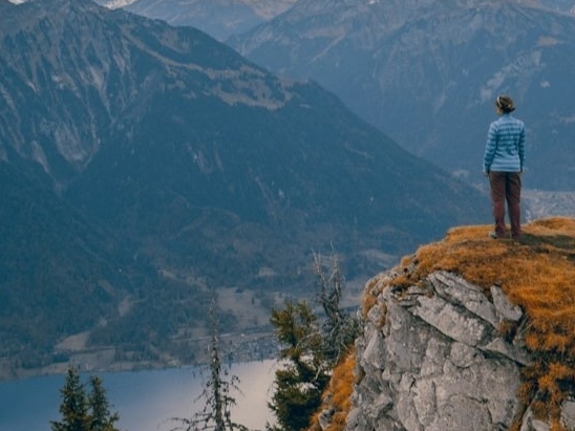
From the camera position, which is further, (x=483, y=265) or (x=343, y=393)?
(x=343, y=393)

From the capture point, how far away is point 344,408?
3122cm

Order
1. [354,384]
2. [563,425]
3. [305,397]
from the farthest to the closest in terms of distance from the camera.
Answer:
[305,397]
[354,384]
[563,425]

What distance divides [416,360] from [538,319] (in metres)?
3.79

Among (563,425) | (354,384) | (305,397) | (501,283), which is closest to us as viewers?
(563,425)

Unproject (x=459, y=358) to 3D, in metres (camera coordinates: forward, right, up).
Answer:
(23.06, 4.23, -3.52)

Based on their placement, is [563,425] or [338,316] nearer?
[563,425]

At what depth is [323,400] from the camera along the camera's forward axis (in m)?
36.9

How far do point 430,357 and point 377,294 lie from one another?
525cm

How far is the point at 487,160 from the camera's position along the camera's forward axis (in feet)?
84.9

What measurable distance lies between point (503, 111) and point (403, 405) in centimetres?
835

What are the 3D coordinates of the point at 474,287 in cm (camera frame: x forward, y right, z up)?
(2379, 476, -184)

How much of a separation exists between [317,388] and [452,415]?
848 inches

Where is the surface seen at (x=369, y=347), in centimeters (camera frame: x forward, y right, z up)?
(2663, 234, -376)

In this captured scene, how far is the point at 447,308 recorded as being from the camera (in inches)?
943

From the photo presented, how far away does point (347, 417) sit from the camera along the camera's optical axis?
28567 millimetres

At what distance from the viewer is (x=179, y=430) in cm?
4585

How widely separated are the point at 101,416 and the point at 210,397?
589 centimetres

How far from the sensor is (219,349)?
46.2 m

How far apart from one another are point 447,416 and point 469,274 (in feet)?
12.2

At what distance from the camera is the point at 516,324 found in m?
22.5

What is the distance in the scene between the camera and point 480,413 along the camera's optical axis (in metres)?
22.3
